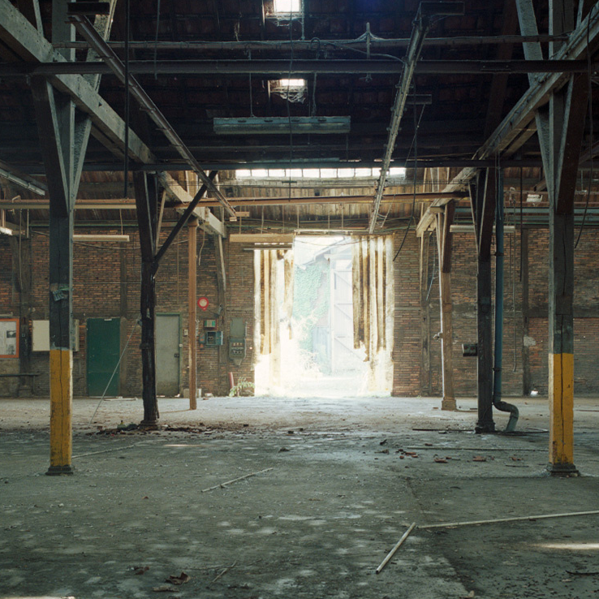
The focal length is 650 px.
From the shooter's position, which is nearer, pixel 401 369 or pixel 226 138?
pixel 226 138

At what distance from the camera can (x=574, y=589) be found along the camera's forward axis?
3781mm

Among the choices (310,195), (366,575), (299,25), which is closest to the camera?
(366,575)

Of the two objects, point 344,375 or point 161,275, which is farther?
point 344,375

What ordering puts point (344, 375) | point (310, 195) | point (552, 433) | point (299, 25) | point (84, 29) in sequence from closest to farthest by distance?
point (84, 29)
point (552, 433)
point (299, 25)
point (310, 195)
point (344, 375)

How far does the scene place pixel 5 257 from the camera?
19.3m

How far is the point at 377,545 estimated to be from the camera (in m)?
4.71

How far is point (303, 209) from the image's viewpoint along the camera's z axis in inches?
749

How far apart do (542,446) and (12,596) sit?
25.0ft

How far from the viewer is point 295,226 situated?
19223 millimetres

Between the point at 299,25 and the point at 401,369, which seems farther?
the point at 401,369

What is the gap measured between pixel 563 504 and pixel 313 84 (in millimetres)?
7461

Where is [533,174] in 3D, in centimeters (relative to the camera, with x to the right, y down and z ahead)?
(541, -288, 1456)

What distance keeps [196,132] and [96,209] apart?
8017 millimetres

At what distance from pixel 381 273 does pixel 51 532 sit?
1467 cm

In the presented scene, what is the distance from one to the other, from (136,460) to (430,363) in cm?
1177

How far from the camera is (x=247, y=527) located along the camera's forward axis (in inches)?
208

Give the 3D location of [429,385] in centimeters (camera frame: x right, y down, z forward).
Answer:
(379, 248, 1874)

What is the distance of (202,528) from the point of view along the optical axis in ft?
17.2

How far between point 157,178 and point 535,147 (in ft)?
22.6

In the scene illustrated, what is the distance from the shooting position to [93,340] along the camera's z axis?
19.0m

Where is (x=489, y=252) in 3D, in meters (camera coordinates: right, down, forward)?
(3.36, -0.84, 11.22)

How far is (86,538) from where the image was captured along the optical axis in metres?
5.05
